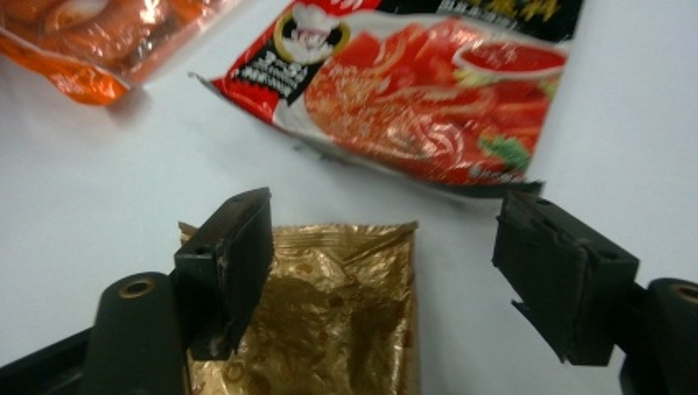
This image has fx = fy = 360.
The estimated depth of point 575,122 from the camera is 176 millimeters.
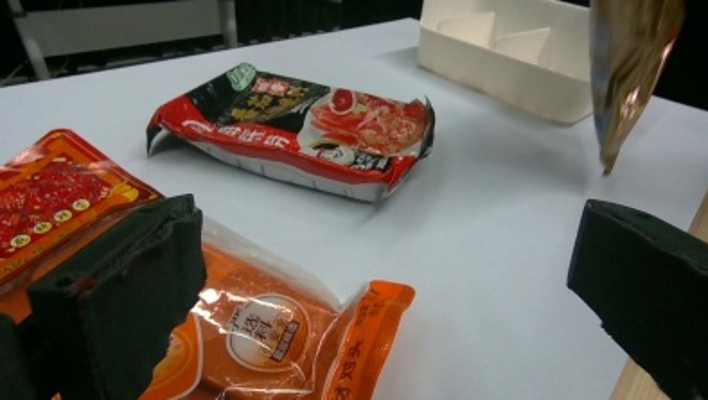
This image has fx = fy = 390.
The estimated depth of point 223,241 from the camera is 223 millimeters.
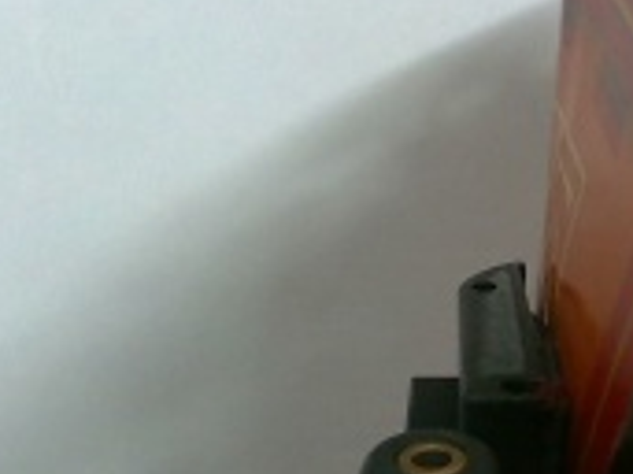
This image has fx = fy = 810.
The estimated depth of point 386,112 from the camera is 200 millimeters.
